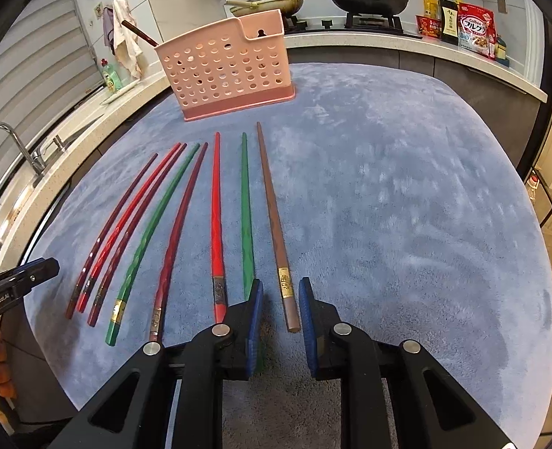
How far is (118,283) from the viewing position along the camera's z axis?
0.532 feet

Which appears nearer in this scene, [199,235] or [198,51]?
[199,235]

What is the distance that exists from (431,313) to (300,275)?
87 millimetres

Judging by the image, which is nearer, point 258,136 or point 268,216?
point 268,216

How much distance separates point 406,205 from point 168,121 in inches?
15.96

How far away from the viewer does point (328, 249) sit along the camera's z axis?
147mm

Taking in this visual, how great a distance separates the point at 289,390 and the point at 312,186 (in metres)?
0.148

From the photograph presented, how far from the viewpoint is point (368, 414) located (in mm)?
37

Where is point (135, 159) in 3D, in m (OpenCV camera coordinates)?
(-0.217, -0.102, 0.293)

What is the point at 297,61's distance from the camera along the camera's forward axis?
59.6cm

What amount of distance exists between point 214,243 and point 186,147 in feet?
0.568

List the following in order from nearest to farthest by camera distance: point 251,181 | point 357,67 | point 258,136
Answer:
point 251,181 < point 258,136 < point 357,67

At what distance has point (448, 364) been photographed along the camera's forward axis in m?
0.083

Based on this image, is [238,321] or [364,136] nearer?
[238,321]

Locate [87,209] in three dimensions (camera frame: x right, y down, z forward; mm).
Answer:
(-275, -24, 248)

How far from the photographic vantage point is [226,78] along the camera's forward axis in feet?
0.890

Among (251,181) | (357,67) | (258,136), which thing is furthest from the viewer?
(357,67)

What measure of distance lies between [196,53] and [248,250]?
0.283m

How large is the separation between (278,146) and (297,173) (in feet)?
0.162

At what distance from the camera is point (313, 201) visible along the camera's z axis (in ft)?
0.568

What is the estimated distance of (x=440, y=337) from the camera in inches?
3.73

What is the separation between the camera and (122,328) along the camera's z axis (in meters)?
0.135

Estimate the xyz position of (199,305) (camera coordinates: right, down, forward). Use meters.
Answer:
(-0.051, 0.053, 0.140)
